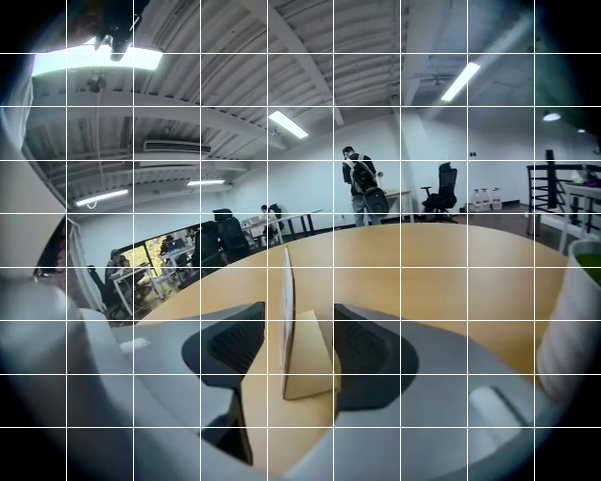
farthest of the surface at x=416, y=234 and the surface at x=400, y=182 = the surface at x=400, y=182
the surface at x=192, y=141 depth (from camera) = 241.1 centimeters
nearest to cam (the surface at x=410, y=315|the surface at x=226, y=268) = the surface at x=410, y=315
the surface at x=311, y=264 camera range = 41.3 centimeters
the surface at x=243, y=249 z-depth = 200.0 centimeters
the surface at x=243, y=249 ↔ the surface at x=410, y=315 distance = 209.4 centimeters
